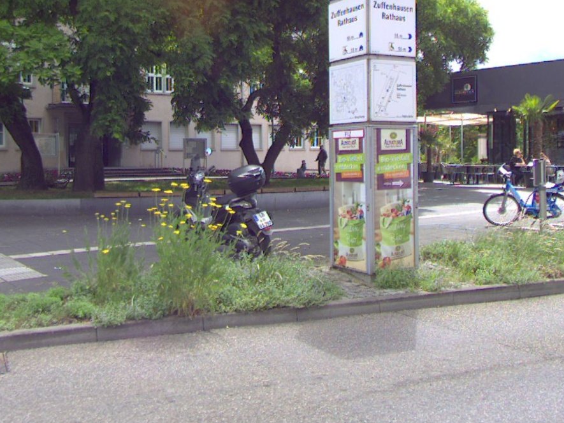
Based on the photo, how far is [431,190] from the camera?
21.5 meters

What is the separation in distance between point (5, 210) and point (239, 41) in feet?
20.4

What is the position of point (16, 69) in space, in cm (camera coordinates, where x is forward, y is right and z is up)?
(1039, -466, 238)

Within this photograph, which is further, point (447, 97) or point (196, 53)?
point (447, 97)

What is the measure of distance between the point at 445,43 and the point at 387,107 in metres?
14.6

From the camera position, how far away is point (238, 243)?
7.46 meters

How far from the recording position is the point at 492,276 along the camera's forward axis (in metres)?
7.93

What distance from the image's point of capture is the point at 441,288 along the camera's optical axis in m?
7.41

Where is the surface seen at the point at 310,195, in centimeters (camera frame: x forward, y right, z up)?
(1660, 69, 41)

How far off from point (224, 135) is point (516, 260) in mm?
32626

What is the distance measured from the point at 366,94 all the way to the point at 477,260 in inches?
97.9

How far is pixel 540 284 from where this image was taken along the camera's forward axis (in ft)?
26.3

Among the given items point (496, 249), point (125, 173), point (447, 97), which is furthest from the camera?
point (125, 173)

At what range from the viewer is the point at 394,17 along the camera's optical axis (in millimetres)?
7576

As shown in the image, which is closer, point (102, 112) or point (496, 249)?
point (496, 249)

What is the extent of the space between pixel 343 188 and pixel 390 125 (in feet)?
3.05

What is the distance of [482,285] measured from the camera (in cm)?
765

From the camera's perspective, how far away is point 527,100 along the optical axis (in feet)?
77.4

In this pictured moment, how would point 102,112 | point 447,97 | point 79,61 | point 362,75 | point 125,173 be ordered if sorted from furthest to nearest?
point 125,173 > point 447,97 > point 102,112 > point 79,61 > point 362,75

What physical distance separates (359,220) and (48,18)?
7190mm

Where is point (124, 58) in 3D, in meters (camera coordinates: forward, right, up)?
(11.88, -3.09, 2.88)

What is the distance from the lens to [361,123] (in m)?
7.49

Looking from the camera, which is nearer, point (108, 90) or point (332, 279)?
point (332, 279)
